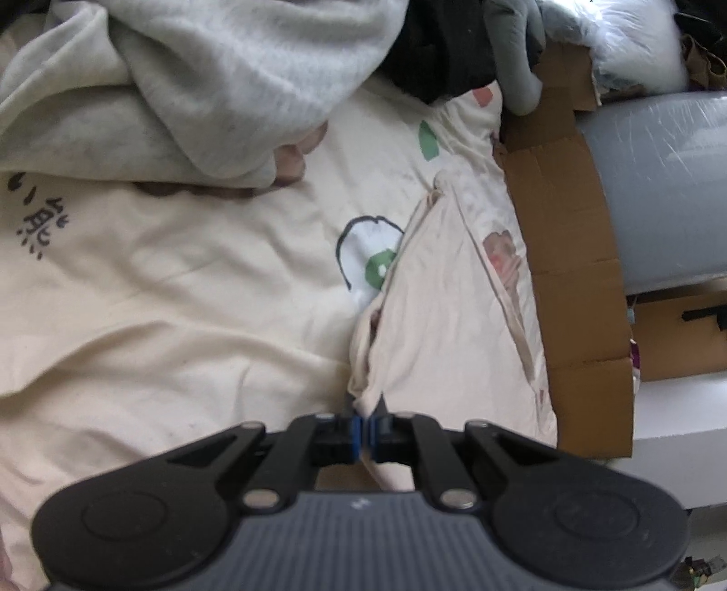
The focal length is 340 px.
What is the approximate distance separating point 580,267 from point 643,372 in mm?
508

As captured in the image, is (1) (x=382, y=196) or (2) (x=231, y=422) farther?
(1) (x=382, y=196)

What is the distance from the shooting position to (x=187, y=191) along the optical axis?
133 millimetres

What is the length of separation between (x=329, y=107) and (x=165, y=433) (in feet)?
0.529

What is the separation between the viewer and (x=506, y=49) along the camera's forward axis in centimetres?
40.4

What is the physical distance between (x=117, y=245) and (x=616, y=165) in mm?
879

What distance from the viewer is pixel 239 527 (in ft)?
0.171

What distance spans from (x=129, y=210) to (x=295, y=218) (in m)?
0.096

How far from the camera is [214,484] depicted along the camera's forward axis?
6.3 cm

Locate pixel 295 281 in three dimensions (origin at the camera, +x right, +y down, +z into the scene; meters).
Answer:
(-0.037, -0.021, 0.182)

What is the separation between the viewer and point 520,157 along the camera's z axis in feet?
2.204

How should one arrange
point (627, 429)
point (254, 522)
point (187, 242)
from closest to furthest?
1. point (254, 522)
2. point (187, 242)
3. point (627, 429)

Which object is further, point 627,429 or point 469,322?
point 627,429

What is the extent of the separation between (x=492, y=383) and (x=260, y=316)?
0.297 meters

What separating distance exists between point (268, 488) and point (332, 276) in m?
0.154

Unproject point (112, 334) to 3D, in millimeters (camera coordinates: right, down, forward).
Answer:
(-98, 6, 105)

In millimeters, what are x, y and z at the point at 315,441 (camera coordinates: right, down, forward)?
(-14, 37, 96)

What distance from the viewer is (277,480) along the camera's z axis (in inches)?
2.64

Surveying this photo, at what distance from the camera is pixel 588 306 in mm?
615

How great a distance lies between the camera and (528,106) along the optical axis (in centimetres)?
52.7

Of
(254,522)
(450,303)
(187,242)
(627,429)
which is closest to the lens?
(254,522)

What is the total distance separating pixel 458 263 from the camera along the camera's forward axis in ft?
1.079

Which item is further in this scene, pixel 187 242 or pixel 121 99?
pixel 187 242
